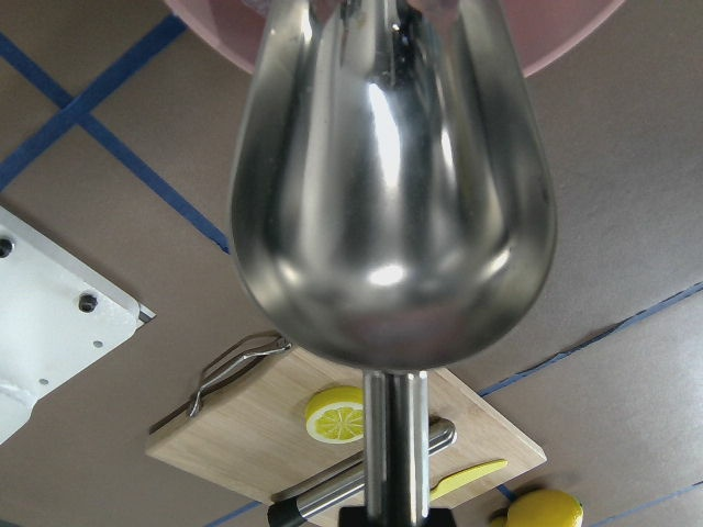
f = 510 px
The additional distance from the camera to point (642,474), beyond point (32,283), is 31.0 cm.
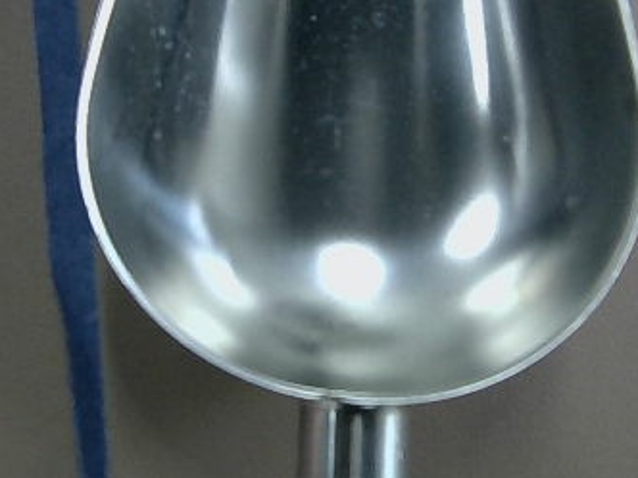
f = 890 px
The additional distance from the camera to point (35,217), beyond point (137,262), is 3.5 cm.
